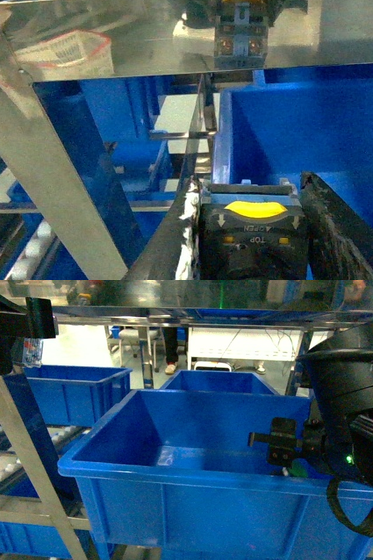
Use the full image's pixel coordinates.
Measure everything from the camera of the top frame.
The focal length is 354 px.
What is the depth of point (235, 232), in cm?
8.4
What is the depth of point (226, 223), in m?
0.085
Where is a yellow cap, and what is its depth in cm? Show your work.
Pixel: (253, 212)
Endpoints: (226, 209), (286, 211)
Apparent size = sqrt((286 - 226)^2 + (211 - 209)^2) = 60 px
Real size ≈ 1.5 cm
Distance from the camera = focal length * real size / apparent size = 354 * 1.5 / 60 = 8.8 cm
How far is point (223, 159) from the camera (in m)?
0.387
